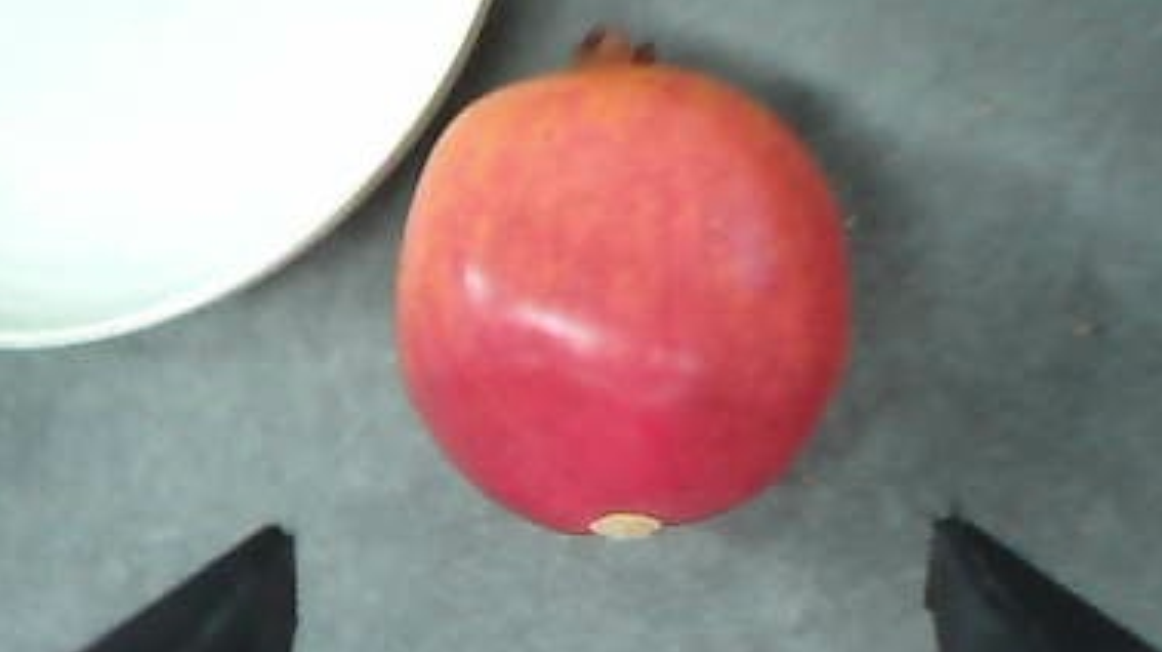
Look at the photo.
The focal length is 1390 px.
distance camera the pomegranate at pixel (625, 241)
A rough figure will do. 20 cm.
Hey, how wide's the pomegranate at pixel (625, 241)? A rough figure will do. 7 cm.
